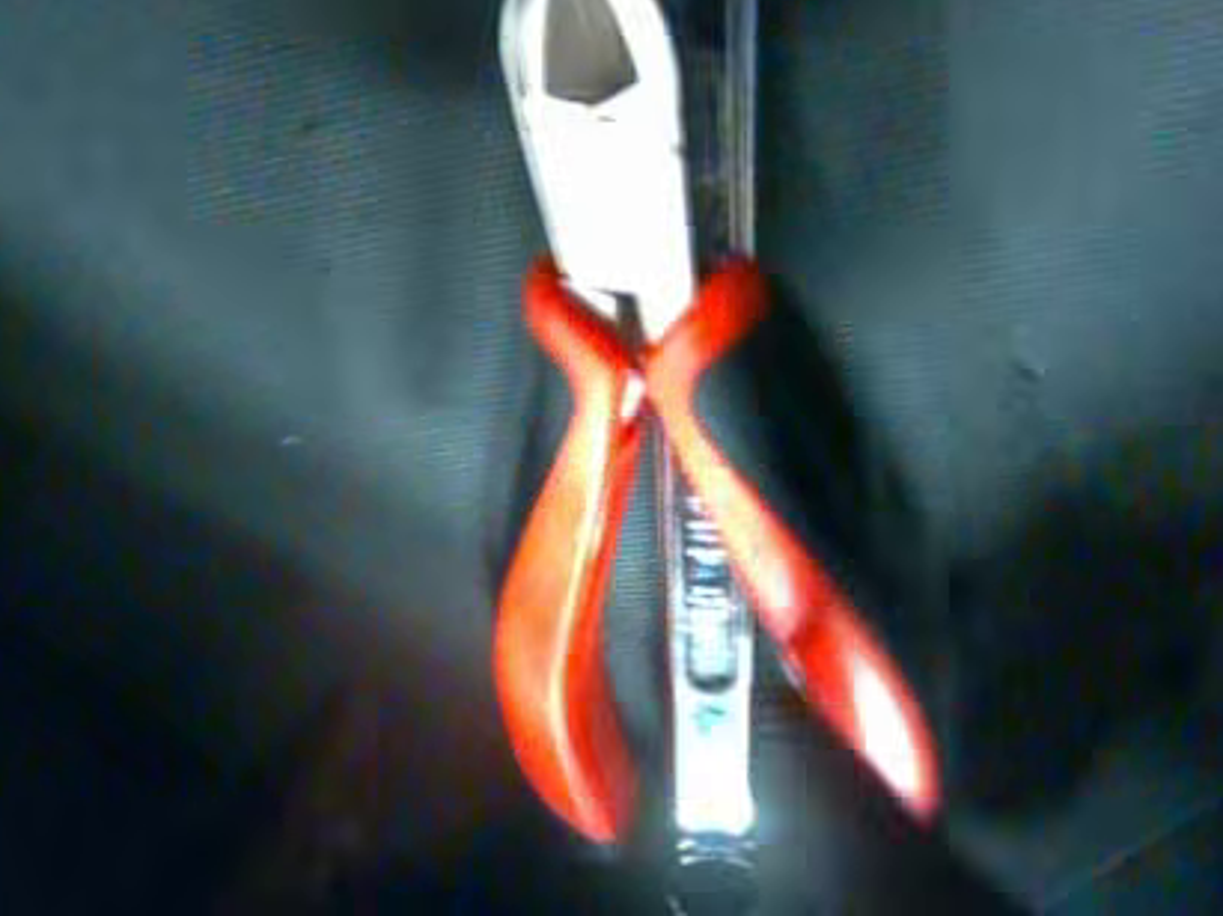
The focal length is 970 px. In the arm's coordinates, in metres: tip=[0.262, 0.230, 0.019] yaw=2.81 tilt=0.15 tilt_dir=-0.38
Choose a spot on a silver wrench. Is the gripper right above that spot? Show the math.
Silver wrench: at (724, 709)
Spot straight below the gripper: (581, 623)
Gap right in the picture ≈ 0.017 m
Gap up in the picture ≈ -0.018 m
Picture right, in the arm's axes = (cos(yaw), sin(yaw)) = (cos(2.81), sin(2.81)) = (-0.946, 0.326)
Picture up, in the arm's axes = (-sin(yaw), cos(yaw)) = (-0.326, -0.946)
Move = gap right × picture right + gap up × picture up = 0.017 × (-0.946, 0.326) + (-0.018) × (-0.326, -0.946) = (-0.010, 0.023) m
Target = tip + move = (0.262, 0.230) + (-0.010, 0.023) = (0.252, 0.253) m
Length of the move = √((-0.010)² + 0.023²) = 0.025 m
Lined up (within 0.02 m)? 0.025 ≥ 0.02, so no
